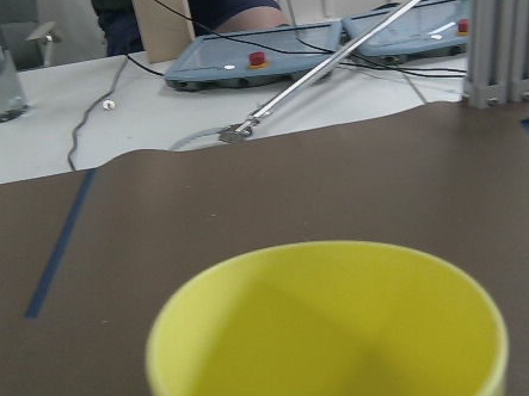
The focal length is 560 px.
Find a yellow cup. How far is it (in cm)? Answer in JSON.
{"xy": [324, 327], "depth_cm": 15.2}
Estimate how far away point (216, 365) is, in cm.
13.9
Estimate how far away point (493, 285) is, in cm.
33.7
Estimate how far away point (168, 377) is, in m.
0.124
